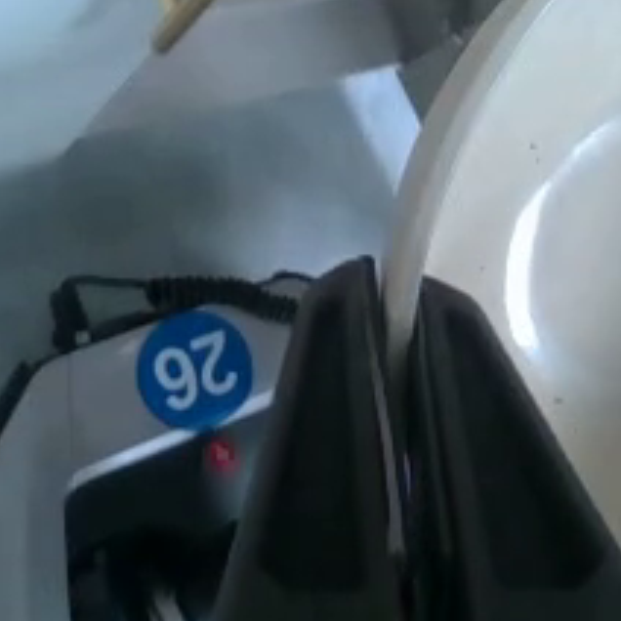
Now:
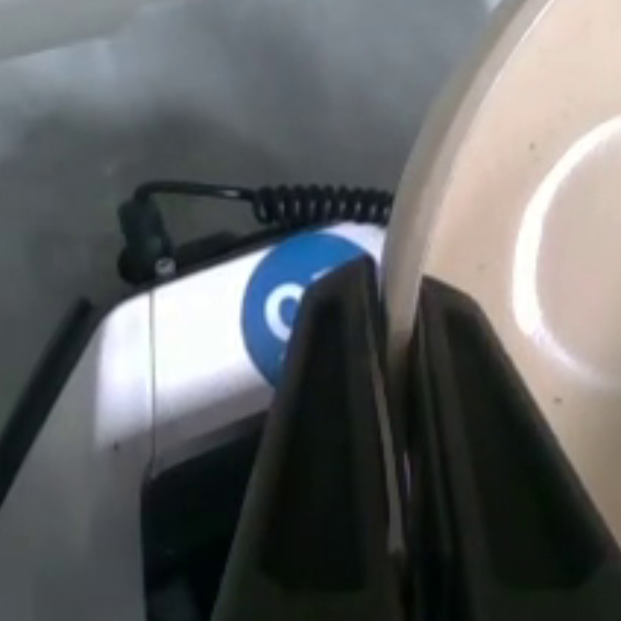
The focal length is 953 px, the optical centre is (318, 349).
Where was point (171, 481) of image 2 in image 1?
[90, 495]
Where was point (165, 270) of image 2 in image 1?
[82, 340]
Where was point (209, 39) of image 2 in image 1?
[130, 161]
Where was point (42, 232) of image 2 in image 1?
[0, 313]
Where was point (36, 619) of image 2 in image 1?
out of view
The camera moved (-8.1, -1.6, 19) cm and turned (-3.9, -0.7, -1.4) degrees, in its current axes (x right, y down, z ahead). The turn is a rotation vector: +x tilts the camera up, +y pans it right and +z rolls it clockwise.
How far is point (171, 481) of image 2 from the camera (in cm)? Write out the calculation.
In image 1: (90, 495)
Lens distortion: small
Corrected for the turn = (90, 495) rotated by (3.9, 0.7, 1.4) degrees = (101, 423)
Disparity in x = 101 - 171 = -70 px
Pixels from centre = 101 - 318 = -217 px
Depth = (focal length · move right - pixels from centre · move ahead) / disparity = (953 · (-8.1) - (-217) · 19) / (-70) = (-7719.3 - (-4123)) / (-70) = -3596.3 / (-70) = 51.4 cm
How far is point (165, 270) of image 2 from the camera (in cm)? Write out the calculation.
In image 1: (82, 340)
Lens distortion: small
Corrected for the turn = (82, 340) rotated by (3.9, 0.7, 1.4) degrees = (95, 269)
Disparity in x = 95 - 165 = -70 px
Pixels from centre = 95 - 318 = -223 px
Depth = (focal length · move right - pixels from centre · move ahead) / disparity = (953 · (-8.1) - (-223) · 19) / (-70) = (-7719.3 - (-4237)) / (-70) = -3482.3 / (-70) = 49.7 cm
